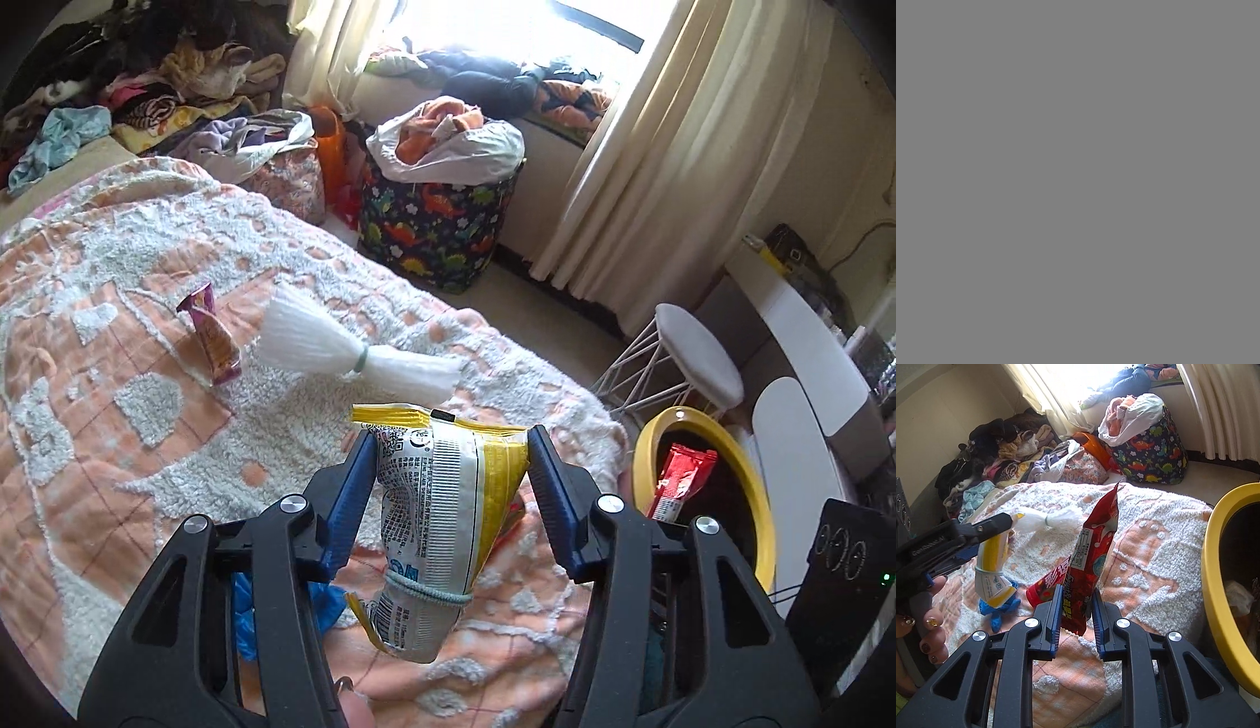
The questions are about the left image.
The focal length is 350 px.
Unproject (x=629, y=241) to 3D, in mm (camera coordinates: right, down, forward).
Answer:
(665, -423, 1089)

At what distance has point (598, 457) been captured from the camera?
284mm

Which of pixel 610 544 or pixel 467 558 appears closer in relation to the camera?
pixel 610 544

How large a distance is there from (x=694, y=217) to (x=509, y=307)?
0.803m

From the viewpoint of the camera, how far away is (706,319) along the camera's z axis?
1.135 meters

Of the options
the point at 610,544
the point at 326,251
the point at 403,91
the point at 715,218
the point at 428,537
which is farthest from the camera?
the point at 403,91

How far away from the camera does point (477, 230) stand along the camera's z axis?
3.482 feet

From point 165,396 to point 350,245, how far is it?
46.55 inches

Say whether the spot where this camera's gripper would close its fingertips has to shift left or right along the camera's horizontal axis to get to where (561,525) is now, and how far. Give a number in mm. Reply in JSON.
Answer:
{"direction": "right", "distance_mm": 30}

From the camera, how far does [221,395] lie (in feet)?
0.621

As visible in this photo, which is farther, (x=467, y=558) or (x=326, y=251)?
(x=326, y=251)

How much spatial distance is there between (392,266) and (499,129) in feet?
1.964

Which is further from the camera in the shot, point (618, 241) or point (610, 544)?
point (618, 241)

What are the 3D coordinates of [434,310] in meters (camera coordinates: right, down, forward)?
(-0.013, -0.045, 0.328)

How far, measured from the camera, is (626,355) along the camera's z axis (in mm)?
878

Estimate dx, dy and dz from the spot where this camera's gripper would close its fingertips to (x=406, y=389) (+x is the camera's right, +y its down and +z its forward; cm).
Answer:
(-2.8, -1.3, 10.1)

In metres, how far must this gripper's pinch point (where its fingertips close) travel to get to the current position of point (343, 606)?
0.106

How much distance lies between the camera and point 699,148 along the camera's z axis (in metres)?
0.788

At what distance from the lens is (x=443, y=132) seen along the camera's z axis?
2.803 feet

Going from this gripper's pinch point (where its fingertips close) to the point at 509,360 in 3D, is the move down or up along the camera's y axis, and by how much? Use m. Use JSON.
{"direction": "up", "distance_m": 0.031}

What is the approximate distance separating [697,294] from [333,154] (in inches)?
62.10

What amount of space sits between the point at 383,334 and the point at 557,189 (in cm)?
117.9

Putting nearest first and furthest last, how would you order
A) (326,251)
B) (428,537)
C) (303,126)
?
(428,537)
(326,251)
(303,126)

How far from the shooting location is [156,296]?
0.214 m

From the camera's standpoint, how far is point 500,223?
3.818 ft

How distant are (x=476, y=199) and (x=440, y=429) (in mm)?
986

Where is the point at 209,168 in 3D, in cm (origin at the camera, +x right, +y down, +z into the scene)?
(-75.9, -60.2, 78.4)
